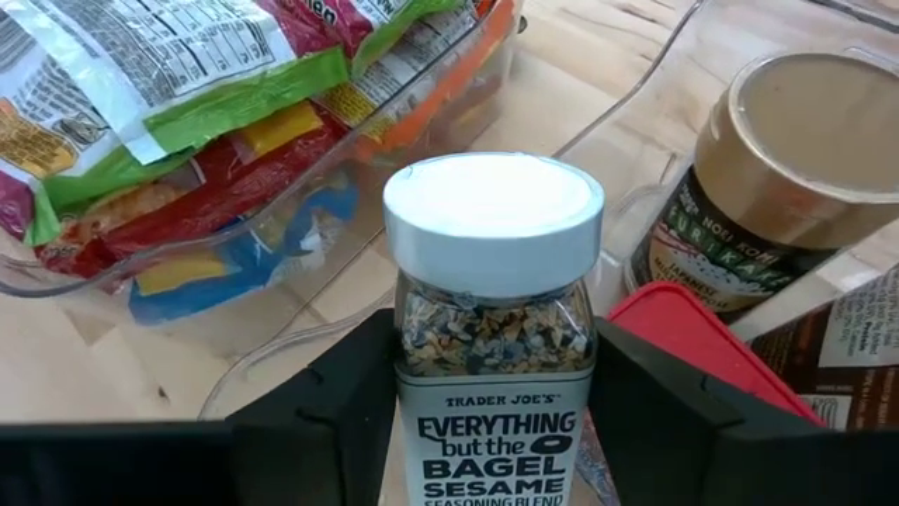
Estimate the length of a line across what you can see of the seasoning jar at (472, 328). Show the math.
True span: about 3.7 cm
Endpoints: (399, 328), (593, 328)
Apparent span = 593 - 399 = 194 px
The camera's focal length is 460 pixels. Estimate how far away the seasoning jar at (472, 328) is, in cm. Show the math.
Depth = focal length * true span / apparent span = 460 * 3.7 / 194 = 8.8 cm
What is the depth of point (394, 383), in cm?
9.0
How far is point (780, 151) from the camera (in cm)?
12.4
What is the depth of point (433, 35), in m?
0.202
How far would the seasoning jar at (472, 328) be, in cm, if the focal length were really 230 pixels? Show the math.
Depth = focal length * true span / apparent span = 230 * 3.7 / 194 = 4.4 cm
